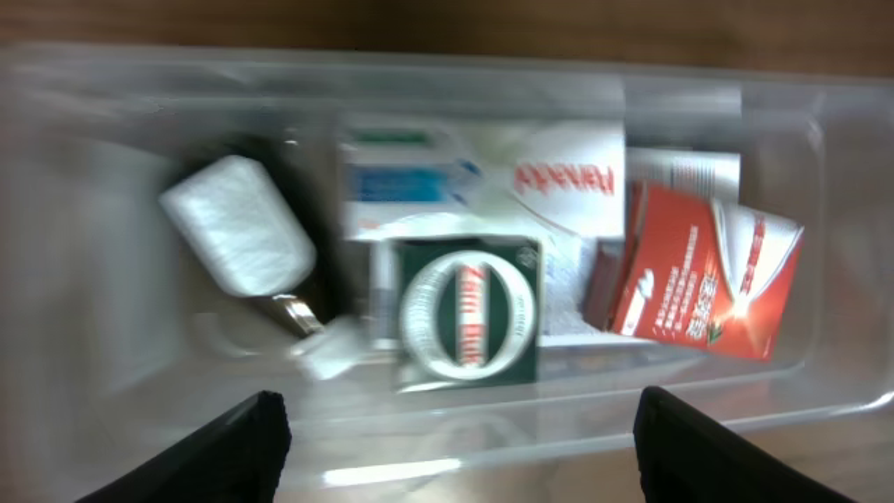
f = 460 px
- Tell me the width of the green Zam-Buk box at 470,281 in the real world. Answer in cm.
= 6.4
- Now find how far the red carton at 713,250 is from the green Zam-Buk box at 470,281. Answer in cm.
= 11.2
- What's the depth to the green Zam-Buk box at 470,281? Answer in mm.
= 193
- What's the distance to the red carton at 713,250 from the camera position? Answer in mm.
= 204
